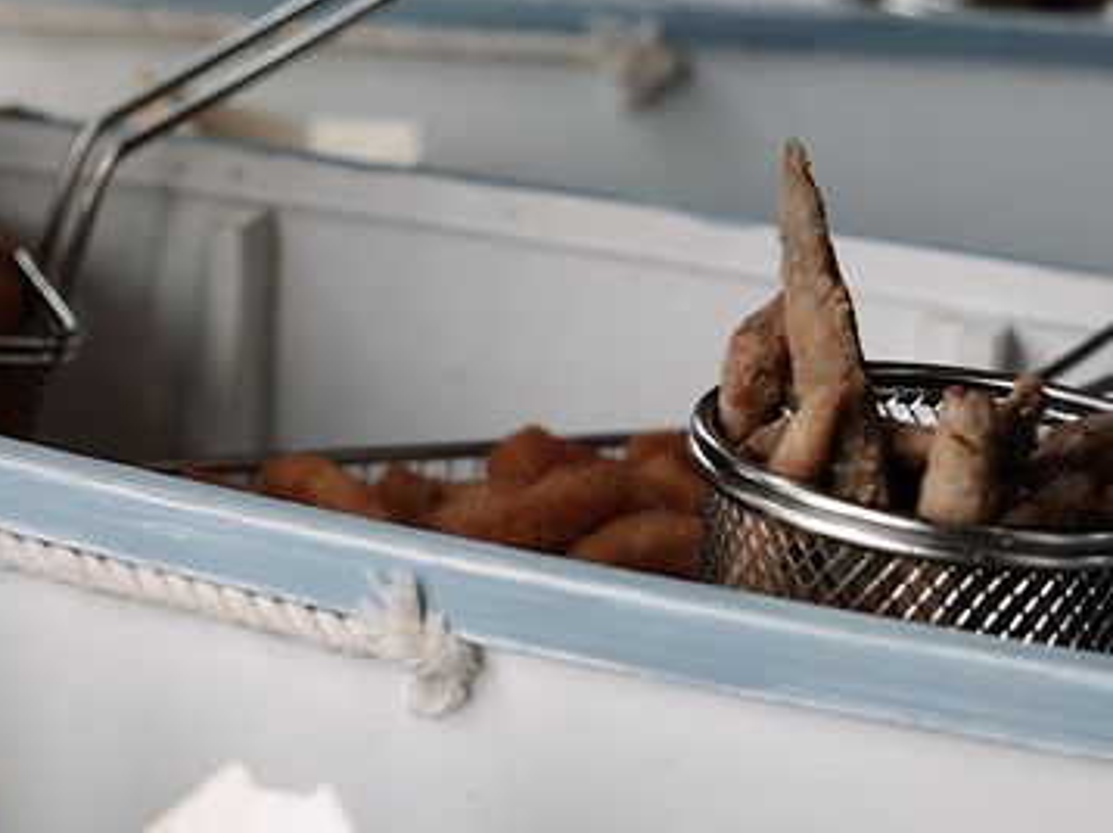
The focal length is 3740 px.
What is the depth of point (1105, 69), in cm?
113.9
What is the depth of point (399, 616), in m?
0.696
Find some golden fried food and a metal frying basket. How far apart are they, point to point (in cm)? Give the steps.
Golden fried food: at (825, 349), depth ≈ 72.4 cm
Metal frying basket: at (48, 271), depth ≈ 102.1 cm
Gap in the image plane ≈ 15.6 cm
Depth gap = 102.1 − 72.4 = 29.7 cm
Total distance = √(gap in the image plane² + depth gap²) = √(15.6² + 29.7²) = 33.5 cm
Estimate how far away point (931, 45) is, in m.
1.152
